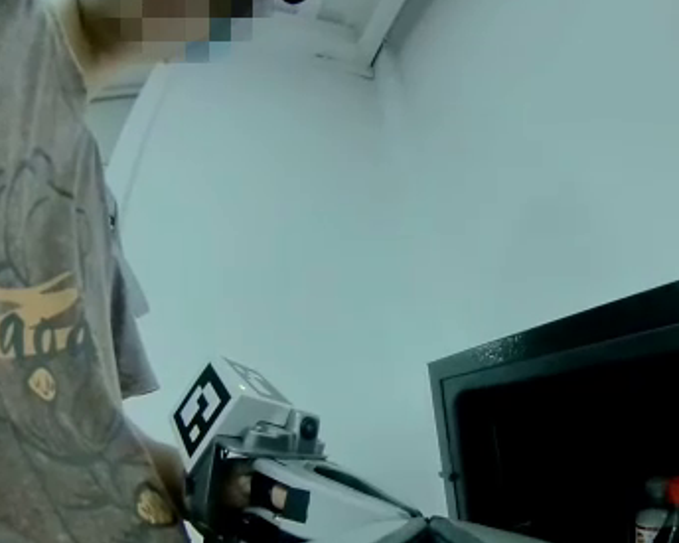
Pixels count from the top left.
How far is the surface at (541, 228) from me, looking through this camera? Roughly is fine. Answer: ~57 cm.
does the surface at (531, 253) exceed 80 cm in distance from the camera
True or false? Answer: False.
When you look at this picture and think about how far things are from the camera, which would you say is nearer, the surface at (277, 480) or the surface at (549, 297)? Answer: The surface at (277, 480).
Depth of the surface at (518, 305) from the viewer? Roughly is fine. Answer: ~59 cm.
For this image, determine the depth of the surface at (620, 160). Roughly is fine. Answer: ~41 cm.
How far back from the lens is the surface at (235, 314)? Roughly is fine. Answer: ~89 cm.
